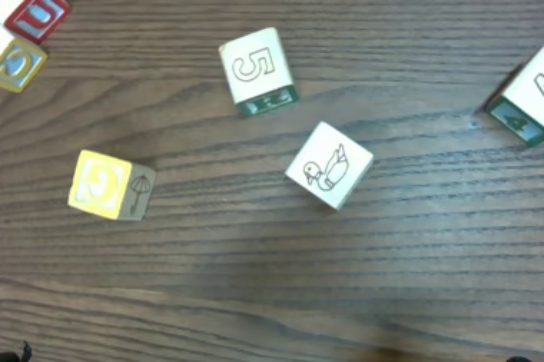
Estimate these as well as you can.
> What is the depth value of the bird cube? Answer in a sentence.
Its depth is about 216 millimetres.
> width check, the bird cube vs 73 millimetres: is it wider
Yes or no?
no
